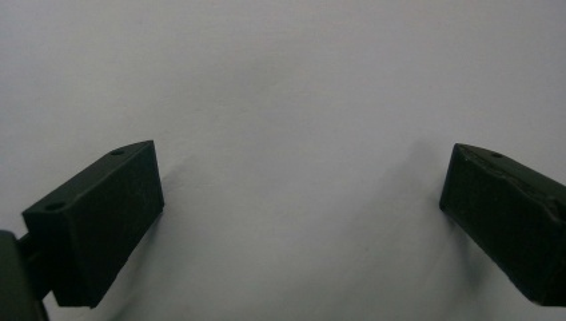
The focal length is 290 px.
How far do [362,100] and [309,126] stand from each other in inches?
1.00

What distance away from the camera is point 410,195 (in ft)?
0.330

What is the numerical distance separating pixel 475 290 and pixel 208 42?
0.135 meters

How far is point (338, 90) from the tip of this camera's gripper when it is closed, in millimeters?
38

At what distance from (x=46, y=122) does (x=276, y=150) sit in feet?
0.288

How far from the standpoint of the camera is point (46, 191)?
97mm

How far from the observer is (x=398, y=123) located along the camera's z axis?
0.113 meters

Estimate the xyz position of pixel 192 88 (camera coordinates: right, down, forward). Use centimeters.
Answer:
(-3.6, -2.9, 11.6)

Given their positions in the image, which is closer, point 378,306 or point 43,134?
point 378,306

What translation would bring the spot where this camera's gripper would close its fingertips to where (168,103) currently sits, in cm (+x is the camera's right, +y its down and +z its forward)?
(-5.5, -2.9, 0.1)

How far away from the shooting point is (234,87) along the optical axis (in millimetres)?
117

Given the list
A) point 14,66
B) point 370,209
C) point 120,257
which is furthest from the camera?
point 14,66

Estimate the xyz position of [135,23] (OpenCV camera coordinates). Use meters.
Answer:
(-0.065, -0.060, 0.127)

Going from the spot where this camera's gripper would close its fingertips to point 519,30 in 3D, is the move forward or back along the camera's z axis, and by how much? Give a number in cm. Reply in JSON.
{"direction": "forward", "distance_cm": 2.2}

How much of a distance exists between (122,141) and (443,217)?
4.59 inches

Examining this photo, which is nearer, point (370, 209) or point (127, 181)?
point (127, 181)

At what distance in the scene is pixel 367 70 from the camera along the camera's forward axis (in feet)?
0.404

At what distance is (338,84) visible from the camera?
4.71 inches

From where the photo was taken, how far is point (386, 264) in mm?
91

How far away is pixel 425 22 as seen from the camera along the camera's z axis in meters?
0.135

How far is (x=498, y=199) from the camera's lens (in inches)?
2.63

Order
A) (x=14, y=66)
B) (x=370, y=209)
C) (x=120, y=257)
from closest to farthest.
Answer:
(x=120, y=257), (x=370, y=209), (x=14, y=66)

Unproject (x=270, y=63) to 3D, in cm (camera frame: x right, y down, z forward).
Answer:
(-0.5, -4.1, 12.3)

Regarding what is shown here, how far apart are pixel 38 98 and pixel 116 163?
0.075 meters

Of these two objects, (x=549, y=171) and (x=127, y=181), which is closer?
(x=127, y=181)

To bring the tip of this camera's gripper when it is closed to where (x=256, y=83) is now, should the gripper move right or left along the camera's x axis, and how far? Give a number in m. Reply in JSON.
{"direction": "left", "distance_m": 0.021}
